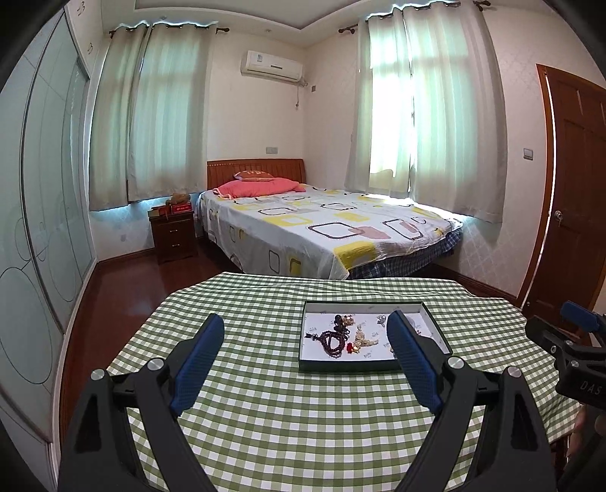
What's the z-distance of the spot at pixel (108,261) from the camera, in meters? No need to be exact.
1.9 m
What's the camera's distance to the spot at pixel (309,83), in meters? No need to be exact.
2.6 m
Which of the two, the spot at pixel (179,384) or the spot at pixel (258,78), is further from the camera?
The spot at pixel (258,78)
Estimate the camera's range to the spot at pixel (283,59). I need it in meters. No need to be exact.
2.3 m
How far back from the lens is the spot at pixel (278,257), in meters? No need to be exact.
1.1 m
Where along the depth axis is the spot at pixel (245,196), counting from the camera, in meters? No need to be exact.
2.2 m
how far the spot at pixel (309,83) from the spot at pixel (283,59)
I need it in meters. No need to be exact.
0.5 m
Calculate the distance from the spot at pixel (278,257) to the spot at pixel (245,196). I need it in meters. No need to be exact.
1.3 m
